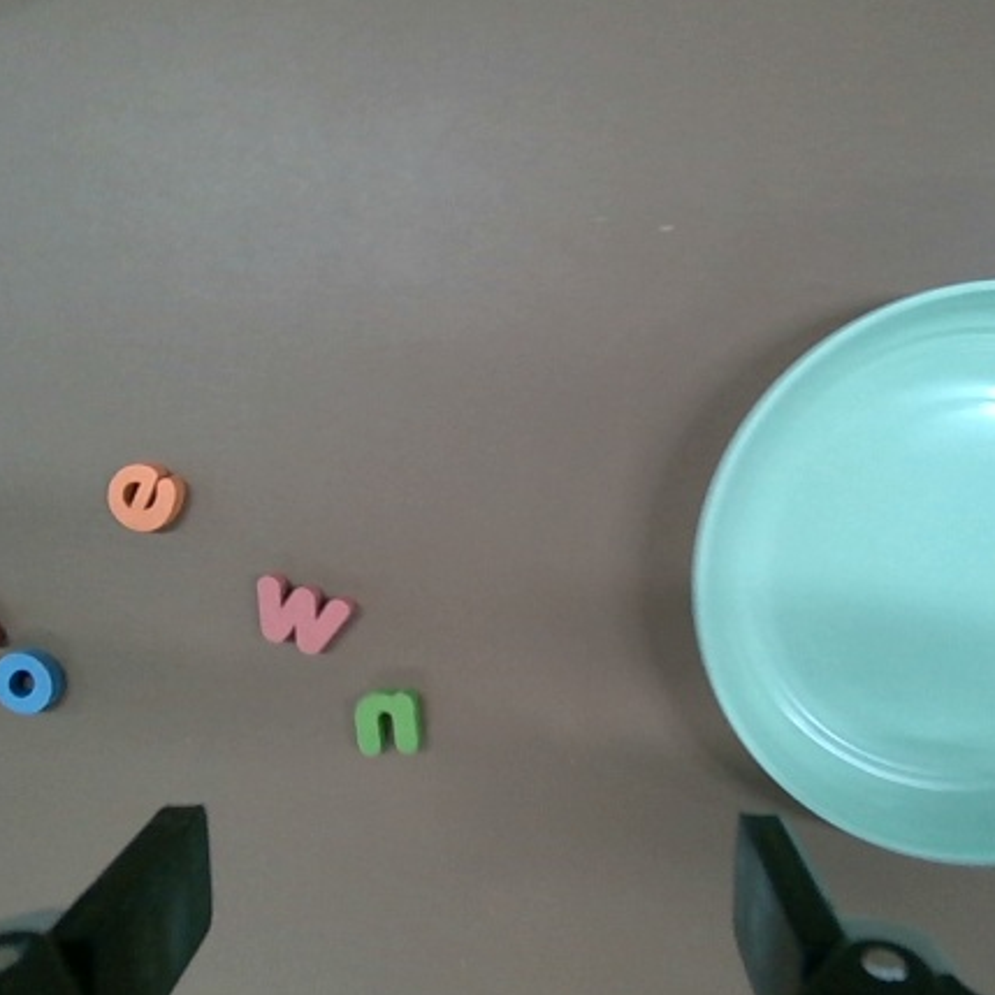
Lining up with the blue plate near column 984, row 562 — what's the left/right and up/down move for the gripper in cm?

right 17.1 cm, up 2.2 cm

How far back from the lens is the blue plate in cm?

31.8 cm

